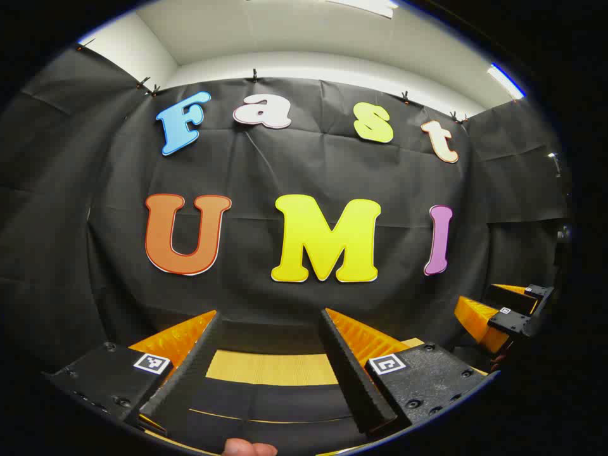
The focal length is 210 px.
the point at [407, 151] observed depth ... 66.2 cm
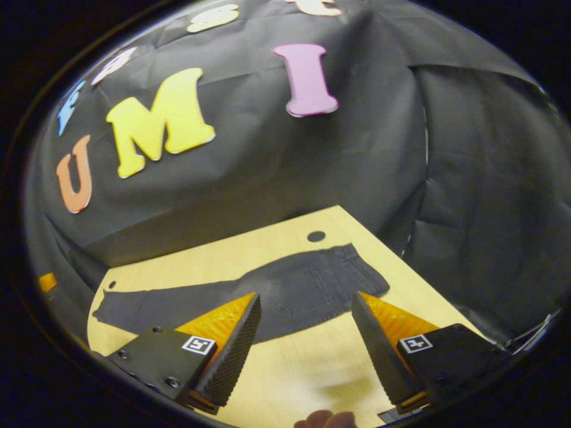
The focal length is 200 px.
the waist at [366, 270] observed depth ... 34.5 cm
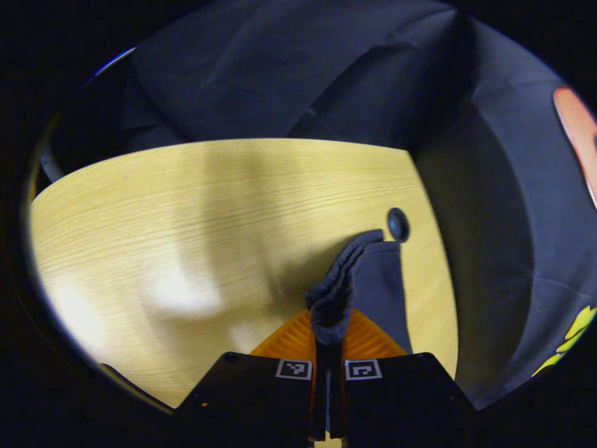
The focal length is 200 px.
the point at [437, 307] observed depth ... 26.6 cm
